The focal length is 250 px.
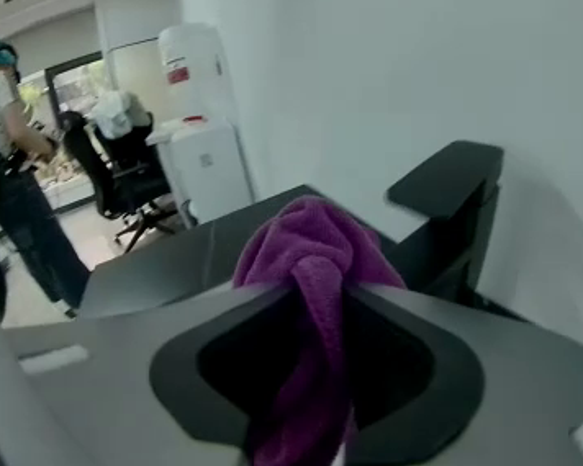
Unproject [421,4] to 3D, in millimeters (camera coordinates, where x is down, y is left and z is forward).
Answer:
(-212, -120, 146)

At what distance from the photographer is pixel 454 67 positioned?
6.27 inches

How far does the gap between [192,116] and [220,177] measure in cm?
32.1

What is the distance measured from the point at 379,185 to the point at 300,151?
260mm

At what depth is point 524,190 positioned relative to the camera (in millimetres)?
159

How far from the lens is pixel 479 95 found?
0.504 feet

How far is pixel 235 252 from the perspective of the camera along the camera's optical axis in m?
0.440

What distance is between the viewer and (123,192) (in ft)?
6.011

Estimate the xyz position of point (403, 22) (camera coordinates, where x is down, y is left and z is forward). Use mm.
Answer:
(-212, -112, 174)

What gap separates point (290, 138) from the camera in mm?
578

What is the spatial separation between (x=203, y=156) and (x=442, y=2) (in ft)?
3.702

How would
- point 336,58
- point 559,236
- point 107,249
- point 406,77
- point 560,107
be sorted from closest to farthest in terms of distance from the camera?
point 560,107 → point 559,236 → point 406,77 → point 336,58 → point 107,249

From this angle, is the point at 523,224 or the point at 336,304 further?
the point at 523,224

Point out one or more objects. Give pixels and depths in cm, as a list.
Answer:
- faucet (456,205): 11.4 cm
- cloth (310,254): 12.0 cm

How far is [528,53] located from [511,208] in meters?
0.140

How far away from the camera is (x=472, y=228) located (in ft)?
0.477

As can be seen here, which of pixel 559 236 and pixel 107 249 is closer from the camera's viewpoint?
pixel 559 236

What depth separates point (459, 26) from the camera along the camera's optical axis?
13.1 centimetres
